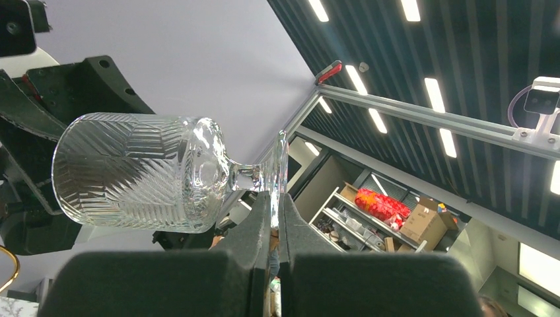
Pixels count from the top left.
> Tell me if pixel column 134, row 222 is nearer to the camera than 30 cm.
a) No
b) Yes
b) Yes
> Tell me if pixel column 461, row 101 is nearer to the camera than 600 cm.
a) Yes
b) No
a) Yes
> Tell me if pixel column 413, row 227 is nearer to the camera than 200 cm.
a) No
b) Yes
a) No
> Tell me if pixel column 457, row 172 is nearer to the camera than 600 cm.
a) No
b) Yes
b) Yes
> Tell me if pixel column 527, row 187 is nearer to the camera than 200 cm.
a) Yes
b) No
b) No
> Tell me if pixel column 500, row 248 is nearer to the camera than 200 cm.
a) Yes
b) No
b) No
